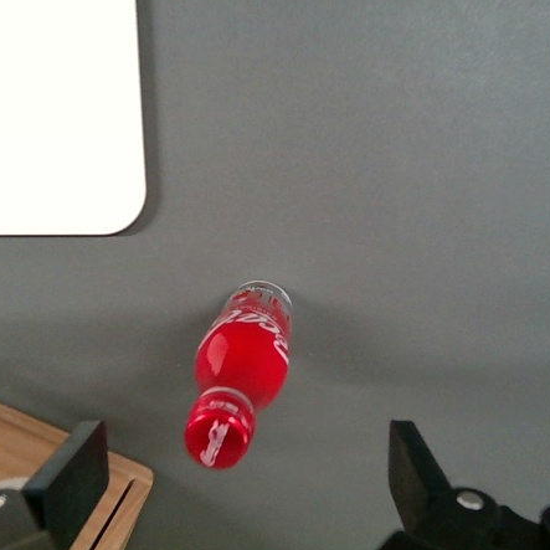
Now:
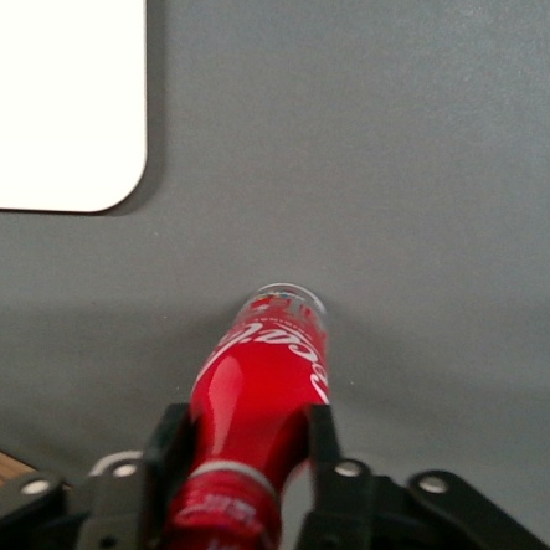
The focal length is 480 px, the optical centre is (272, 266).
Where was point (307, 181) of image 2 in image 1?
[268, 204]
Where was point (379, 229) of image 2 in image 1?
[324, 237]
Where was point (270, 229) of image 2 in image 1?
[242, 241]
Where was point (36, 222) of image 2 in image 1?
[64, 244]
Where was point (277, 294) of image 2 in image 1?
[252, 289]
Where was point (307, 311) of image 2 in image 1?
[274, 300]
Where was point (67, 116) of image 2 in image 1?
[84, 162]
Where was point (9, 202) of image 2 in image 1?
[42, 229]
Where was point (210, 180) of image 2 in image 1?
[195, 206]
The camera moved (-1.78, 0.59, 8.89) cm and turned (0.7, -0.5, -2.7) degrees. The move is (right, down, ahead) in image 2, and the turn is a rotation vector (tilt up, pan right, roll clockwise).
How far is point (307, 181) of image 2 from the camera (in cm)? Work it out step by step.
Same point in image 1: (268, 204)
Lens distortion: small
Without the rotation = (268, 204) rotated by (-0.7, 0.5, 2.7) degrees = (275, 210)
Parallax in x = 275 − 307 = -32 px
Pixels from centre = 275 − 272 = 3 px
Depth = (focal length × move right − pixels from centre × move ahead) / parallax = (480 × (-1.78) − 3 × 8.89) / (-32) = (-854.4 − 26.67) / (-32) = -881.07 / (-32) = 27.5 cm
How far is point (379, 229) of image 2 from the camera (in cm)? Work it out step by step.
Same point in image 1: (324, 237)
Lens distortion: small
Without the rotation = (324, 237) rotated by (-0.7, 0.5, 2.7) degrees = (329, 245)
Parallax in x = 329 − 379 = -50 px
Pixels from centre = 329 − 272 = 57 px
Depth = (focal length × move right − pixels from centre × move ahead) / parallax = (480 × (-1.78) − 57 × 8.89) / (-50) = (-854.4 − 506.73) / (-50) = -1361.13 / (-50) = 27.2 cm
